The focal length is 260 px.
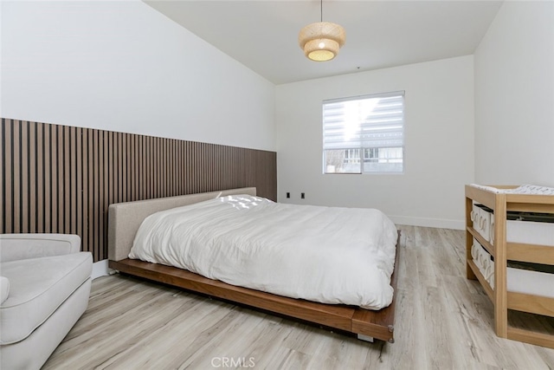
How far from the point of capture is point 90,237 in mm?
2312

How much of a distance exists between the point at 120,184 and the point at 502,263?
3.12 m

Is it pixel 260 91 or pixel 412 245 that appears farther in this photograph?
pixel 260 91

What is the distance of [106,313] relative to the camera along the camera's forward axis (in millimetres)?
1805

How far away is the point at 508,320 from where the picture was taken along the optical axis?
67.6 inches

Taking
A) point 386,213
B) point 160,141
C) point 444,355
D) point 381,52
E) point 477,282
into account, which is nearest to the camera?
point 444,355

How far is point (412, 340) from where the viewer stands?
150cm

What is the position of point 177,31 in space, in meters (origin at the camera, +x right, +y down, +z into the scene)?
(-1.24, -1.92, 3.19)

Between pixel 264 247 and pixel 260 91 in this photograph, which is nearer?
pixel 264 247

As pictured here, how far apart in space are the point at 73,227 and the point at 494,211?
314 cm

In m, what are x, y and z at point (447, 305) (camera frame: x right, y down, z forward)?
(1.26, 0.89, 1.89)

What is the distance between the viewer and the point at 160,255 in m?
2.19

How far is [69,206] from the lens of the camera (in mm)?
2168

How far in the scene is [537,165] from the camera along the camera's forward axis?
2.19m

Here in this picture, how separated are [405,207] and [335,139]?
5.98 ft

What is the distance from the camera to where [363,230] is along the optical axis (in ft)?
6.79

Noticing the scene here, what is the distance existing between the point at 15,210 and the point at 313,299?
2219mm

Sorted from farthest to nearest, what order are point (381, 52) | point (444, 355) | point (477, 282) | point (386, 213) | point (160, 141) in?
point (386, 213), point (381, 52), point (160, 141), point (477, 282), point (444, 355)

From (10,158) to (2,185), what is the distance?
0.20 metres

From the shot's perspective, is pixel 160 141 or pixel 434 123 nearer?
pixel 160 141

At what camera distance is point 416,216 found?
452 cm

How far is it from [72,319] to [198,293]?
827 millimetres

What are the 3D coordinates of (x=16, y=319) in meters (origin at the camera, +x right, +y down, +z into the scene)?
(-1.11, 0.57, 1.09)
